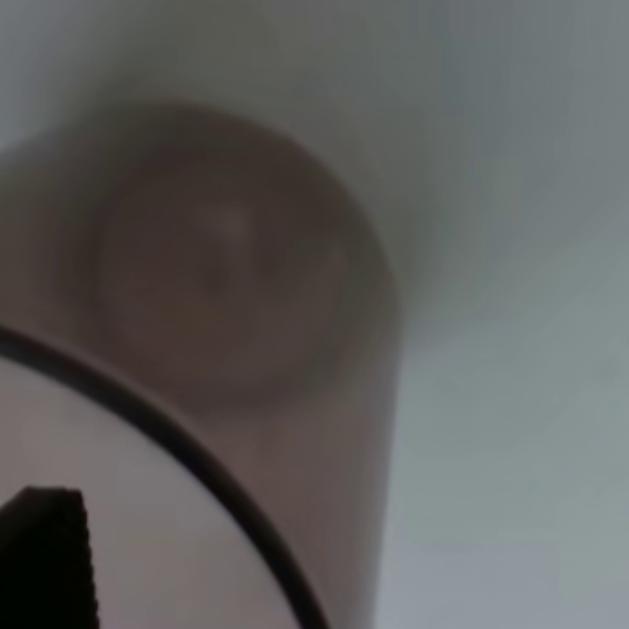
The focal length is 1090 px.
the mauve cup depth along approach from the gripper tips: 0.040 meters
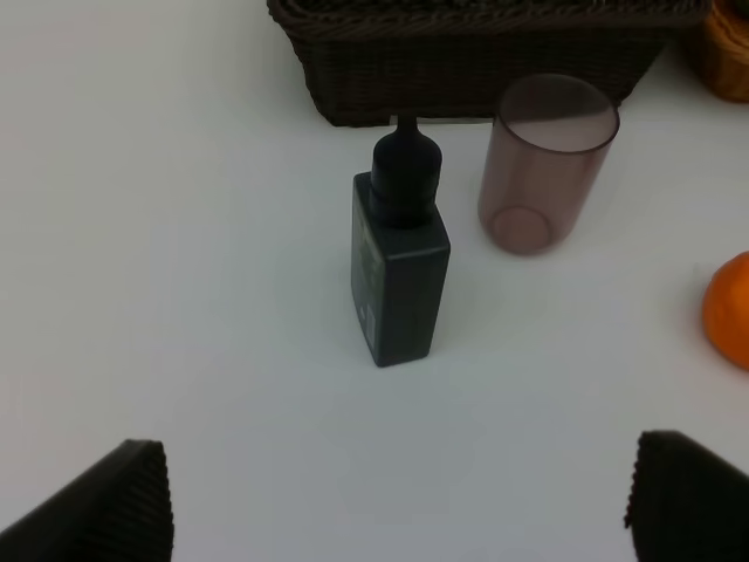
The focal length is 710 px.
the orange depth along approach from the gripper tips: 0.266 meters
